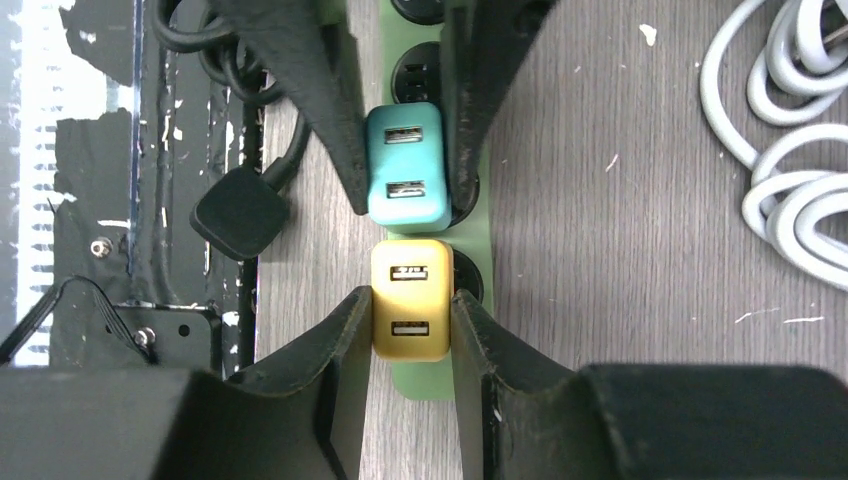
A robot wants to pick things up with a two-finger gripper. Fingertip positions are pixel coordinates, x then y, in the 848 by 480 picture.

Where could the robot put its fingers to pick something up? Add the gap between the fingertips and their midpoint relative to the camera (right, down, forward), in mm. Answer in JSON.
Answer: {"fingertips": [[198, 270], [312, 138]], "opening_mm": 87, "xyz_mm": [-80, -20, 212]}

